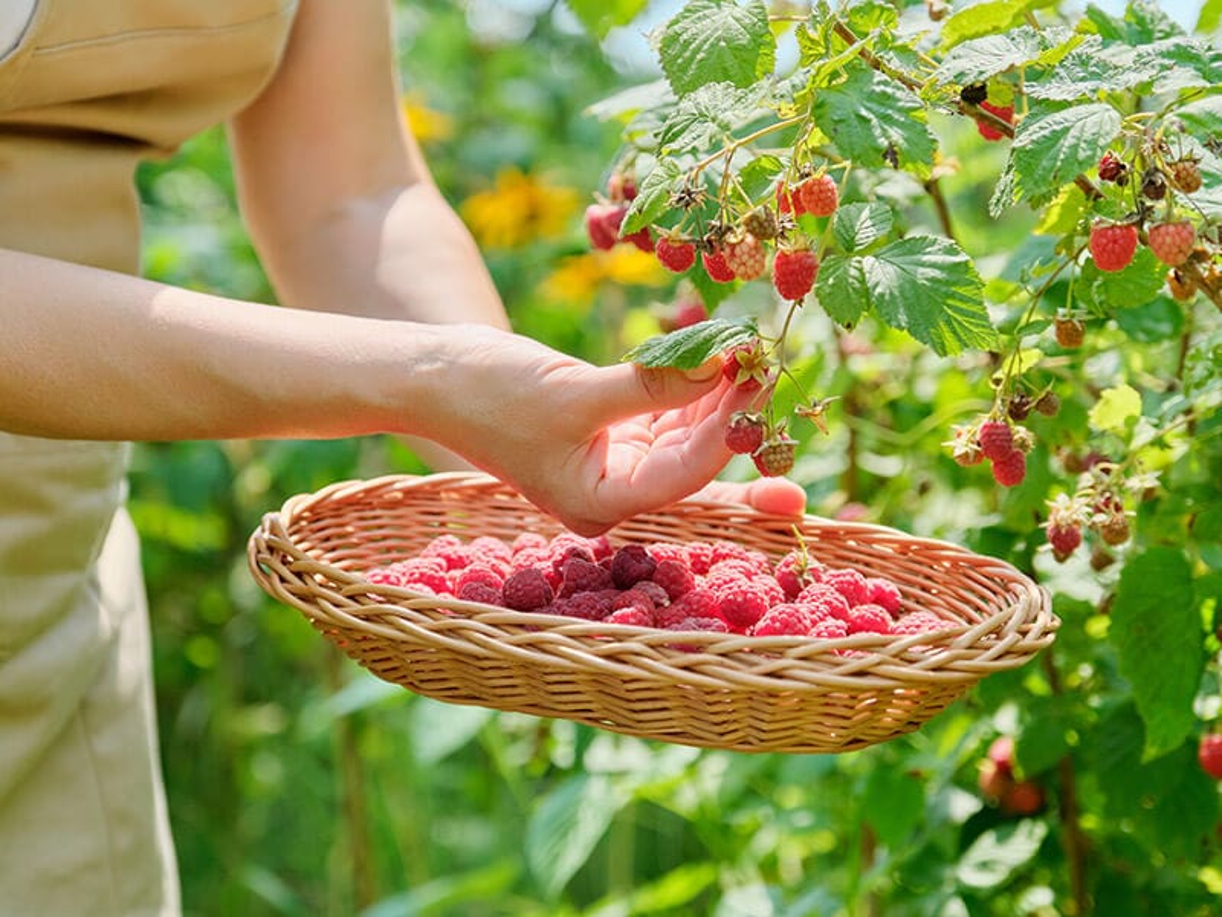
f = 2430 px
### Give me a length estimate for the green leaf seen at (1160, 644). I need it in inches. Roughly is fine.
approximately 4 inches

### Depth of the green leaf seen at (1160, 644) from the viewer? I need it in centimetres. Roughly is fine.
approximately 110 centimetres

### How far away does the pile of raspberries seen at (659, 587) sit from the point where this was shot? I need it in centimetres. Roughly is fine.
approximately 105 centimetres

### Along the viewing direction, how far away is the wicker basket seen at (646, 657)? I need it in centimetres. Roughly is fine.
approximately 94 centimetres

